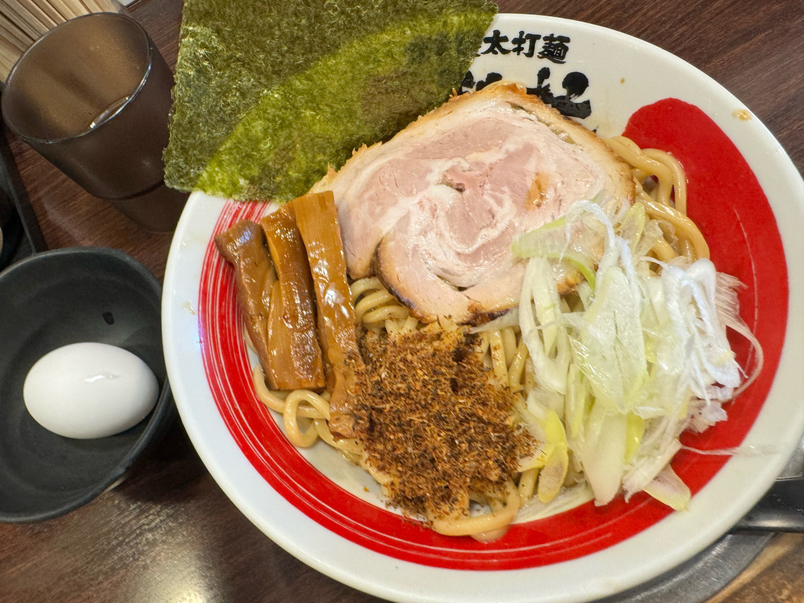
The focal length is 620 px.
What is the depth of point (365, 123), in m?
0.29
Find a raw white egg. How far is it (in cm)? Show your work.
Location: (90, 391)
Endpoints: (22, 392), (157, 387)
Size in the image = √((157 − 22)² + (392 − 387)²) = 135 px
Physical size ≈ 5.5 cm
Depth = focal length × physical size / size in the image = 620 × 5.5 / 135 = 25.3 cm
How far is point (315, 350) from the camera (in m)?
0.25
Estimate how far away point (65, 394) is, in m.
0.25
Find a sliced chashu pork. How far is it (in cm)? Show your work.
Location: (467, 198)
Endpoints: (347, 260), (593, 132)
Size in the image = √((593 − 347)² + (260 − 132)²) = 277 px
Physical size ≈ 12.0 cm
Depth = focal length × physical size / size in the image = 620 × 12.0 / 277 = 26.9 cm
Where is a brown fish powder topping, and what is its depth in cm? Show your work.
Location: (434, 421)
Endpoints: (384, 332), (473, 491)
Size in the image = √((473 − 384)² + (491 − 332)²) = 182 px
Physical size ≈ 6.6 cm
Depth = focal length × physical size / size in the image = 620 × 6.6 / 182 = 22.5 cm
